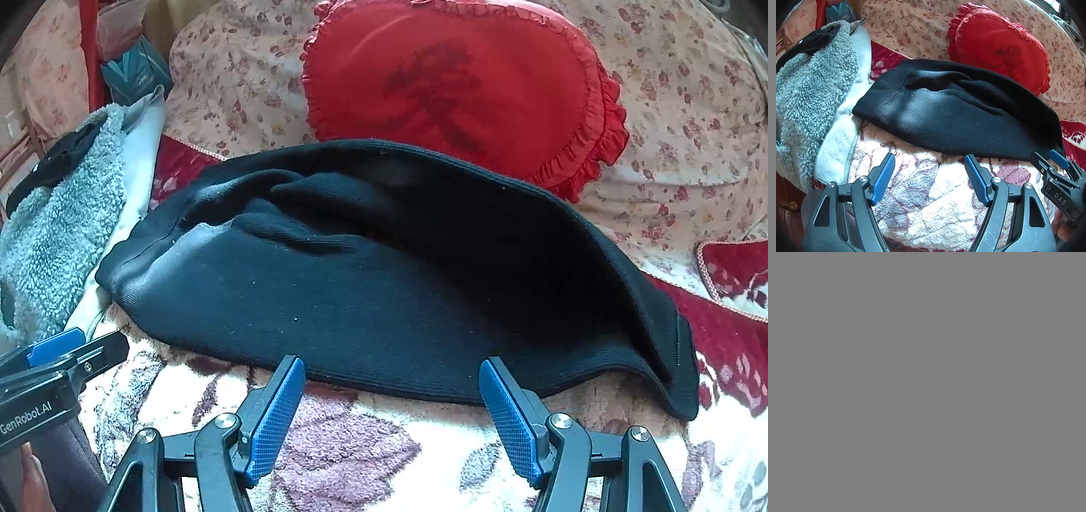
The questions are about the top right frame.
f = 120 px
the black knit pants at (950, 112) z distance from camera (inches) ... 8.3
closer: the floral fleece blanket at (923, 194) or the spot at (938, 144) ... floral fleece blanket at (923, 194)
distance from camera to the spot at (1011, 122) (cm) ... 22.5
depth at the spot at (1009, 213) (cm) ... 13.2
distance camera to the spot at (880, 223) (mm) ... 129
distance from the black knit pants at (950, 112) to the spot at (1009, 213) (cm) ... 21.7
